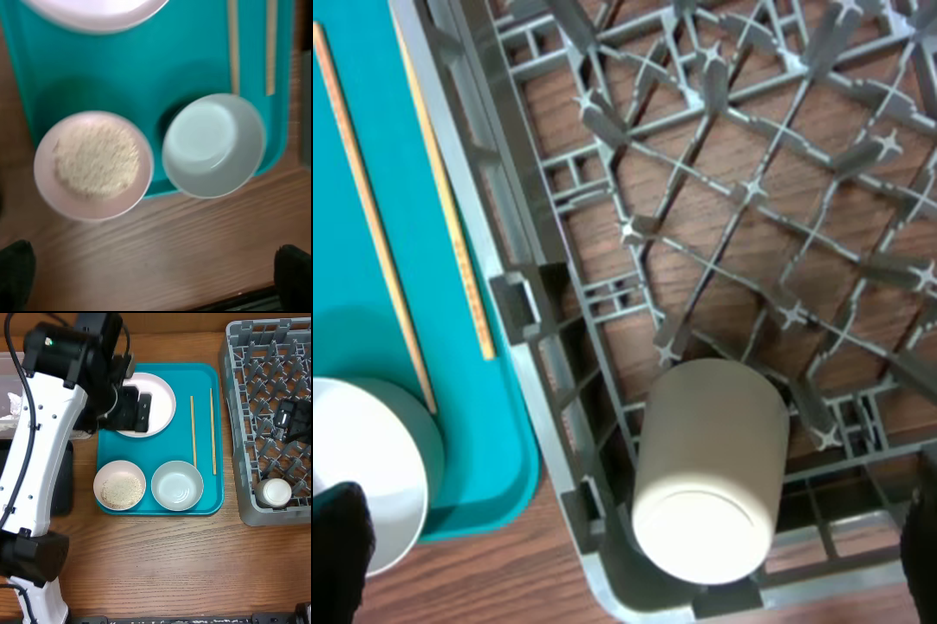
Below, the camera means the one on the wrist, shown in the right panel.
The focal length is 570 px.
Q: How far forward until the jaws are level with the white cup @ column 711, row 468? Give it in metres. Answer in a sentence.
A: Counting only the direction the gripper points, the white cup @ column 711, row 468 is ahead of the jaw tips by 0.100 metres.
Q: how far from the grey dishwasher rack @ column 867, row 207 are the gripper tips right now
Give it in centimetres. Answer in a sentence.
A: Right now, the grey dishwasher rack @ column 867, row 207 is 25.0 centimetres from the gripper tips.
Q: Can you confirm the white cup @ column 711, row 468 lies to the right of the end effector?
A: yes
